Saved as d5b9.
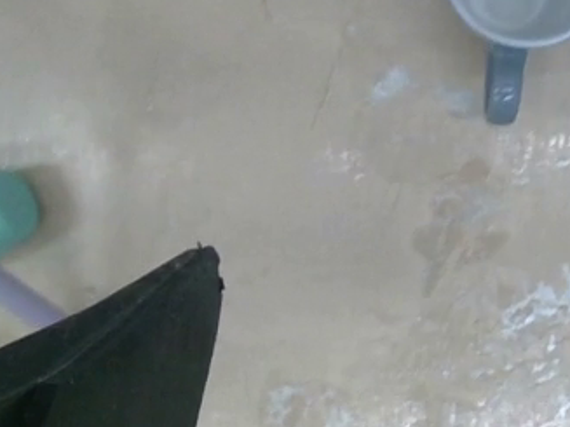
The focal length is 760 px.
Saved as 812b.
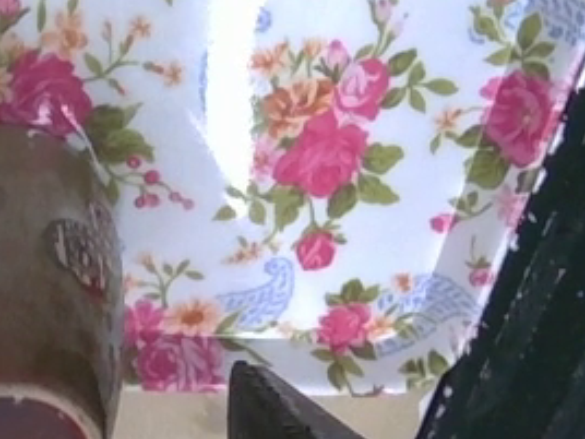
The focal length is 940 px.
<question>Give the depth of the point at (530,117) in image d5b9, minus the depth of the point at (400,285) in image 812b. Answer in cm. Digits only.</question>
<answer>6.8</answer>
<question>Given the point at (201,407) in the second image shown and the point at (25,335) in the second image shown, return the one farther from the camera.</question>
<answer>point at (201,407) in the second image shown</answer>
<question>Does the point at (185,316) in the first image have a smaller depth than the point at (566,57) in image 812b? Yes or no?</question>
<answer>yes</answer>
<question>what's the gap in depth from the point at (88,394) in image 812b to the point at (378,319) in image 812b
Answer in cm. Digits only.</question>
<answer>12.0</answer>
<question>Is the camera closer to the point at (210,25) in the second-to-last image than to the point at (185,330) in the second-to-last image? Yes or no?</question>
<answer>no</answer>
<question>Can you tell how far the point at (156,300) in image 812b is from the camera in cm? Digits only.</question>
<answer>27.7</answer>
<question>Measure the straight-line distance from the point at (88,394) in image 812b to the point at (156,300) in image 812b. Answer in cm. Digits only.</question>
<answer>9.4</answer>
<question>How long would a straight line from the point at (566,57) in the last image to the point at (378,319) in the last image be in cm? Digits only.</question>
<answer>9.5</answer>
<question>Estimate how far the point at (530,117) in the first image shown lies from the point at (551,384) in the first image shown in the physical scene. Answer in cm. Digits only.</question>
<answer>13.8</answer>
